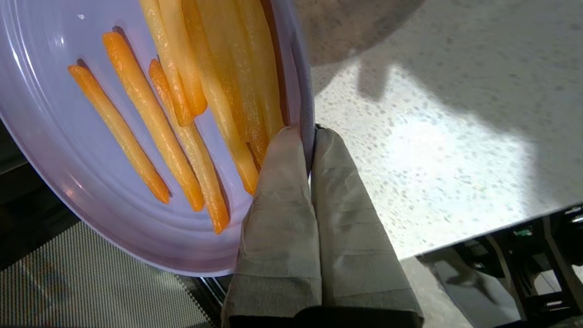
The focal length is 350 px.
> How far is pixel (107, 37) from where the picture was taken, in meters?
0.165 meters
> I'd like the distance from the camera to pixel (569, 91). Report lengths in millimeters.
186 millimeters
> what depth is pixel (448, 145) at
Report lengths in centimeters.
22.7 centimeters
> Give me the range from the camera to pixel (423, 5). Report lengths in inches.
7.7 inches
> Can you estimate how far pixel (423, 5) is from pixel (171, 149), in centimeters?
15.8 centimeters
